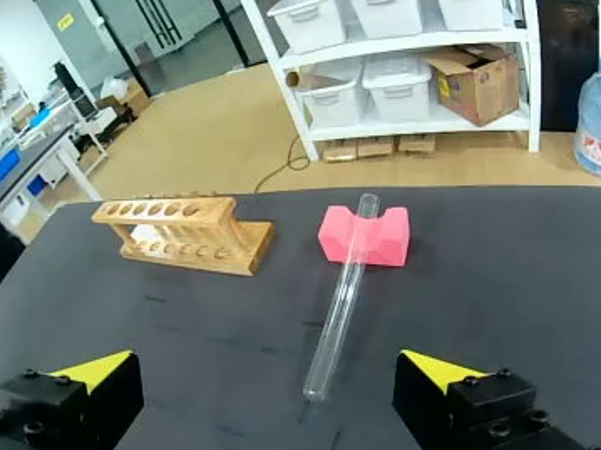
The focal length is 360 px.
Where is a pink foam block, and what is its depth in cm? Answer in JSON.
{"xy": [389, 231], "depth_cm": 30.7}
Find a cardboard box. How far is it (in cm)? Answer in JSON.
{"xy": [477, 86], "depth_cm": 116.9}
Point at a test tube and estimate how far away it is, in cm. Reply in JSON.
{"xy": [328, 348], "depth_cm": 28.6}
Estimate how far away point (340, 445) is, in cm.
23.1
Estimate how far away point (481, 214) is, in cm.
32.6
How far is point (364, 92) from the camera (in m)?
1.57
